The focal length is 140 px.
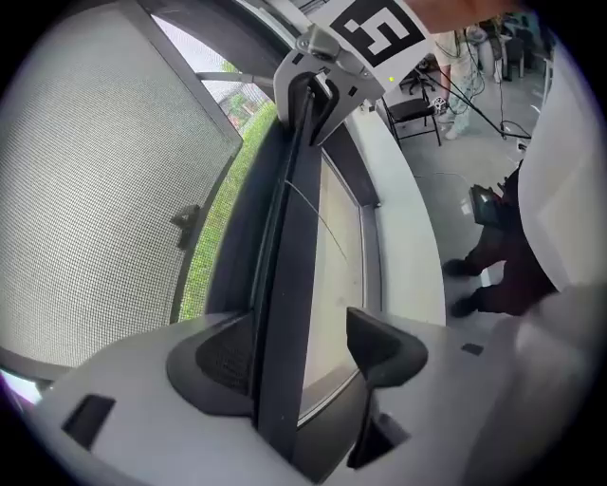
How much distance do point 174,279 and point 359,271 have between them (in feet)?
2.547

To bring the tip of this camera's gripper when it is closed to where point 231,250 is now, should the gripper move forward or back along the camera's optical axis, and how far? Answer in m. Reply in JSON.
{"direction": "back", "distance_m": 0.020}

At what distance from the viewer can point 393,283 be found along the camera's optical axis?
0.619m

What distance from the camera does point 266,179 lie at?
11.4 cm

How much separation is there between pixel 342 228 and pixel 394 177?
53.8 cm

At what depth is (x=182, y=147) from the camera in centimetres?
29.0

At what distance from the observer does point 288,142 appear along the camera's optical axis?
5.44 inches

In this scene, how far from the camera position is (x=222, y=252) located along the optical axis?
85mm

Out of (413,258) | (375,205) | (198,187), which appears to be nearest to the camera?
(198,187)

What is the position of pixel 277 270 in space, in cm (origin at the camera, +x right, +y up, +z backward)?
(-1.7, -2.0, -10.1)

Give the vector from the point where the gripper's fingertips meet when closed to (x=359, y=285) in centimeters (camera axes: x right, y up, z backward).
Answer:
(28.9, -16.8, -57.4)

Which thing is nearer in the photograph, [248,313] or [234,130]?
[248,313]

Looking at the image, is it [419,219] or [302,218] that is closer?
[302,218]

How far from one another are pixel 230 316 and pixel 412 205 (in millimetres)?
943

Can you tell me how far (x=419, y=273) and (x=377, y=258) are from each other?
0.223 meters

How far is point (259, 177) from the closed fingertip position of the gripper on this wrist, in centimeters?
11.6

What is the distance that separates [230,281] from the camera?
84 millimetres

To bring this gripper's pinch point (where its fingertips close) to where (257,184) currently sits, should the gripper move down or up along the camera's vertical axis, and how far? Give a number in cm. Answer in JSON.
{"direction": "up", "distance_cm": 10.0}

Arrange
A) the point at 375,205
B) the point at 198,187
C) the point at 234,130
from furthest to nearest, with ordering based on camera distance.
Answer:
the point at 375,205 → the point at 234,130 → the point at 198,187

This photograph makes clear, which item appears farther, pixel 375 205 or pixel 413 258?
pixel 375 205

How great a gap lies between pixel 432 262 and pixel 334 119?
74.6 centimetres

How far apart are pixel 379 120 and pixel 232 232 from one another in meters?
1.763

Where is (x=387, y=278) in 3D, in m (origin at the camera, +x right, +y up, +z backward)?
(0.430, -0.184, -0.644)

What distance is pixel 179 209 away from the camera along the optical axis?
302mm

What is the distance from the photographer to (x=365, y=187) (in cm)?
69.4

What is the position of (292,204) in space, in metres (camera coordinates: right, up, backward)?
(-0.008, 0.032, -0.120)

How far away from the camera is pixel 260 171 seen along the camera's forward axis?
112 millimetres
